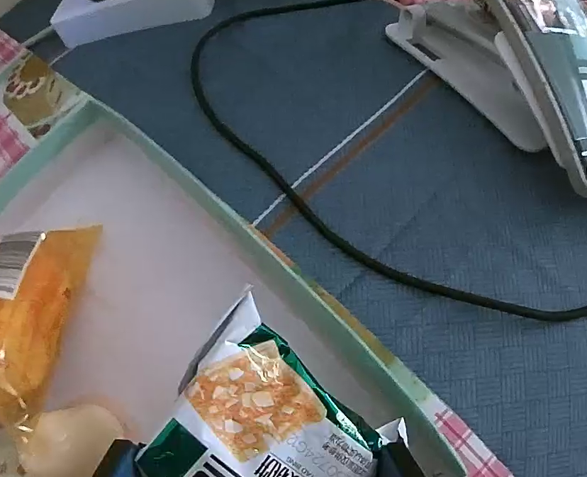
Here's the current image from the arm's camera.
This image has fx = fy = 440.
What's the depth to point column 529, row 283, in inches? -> 6.5 inches.
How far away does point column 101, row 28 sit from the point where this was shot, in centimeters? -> 26.6 centimeters.
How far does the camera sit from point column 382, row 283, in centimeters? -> 17.1 centimeters.
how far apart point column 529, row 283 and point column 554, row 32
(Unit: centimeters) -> 11.9 centimeters.
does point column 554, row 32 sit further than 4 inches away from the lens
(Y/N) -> Y.
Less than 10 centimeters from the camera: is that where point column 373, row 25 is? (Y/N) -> N.
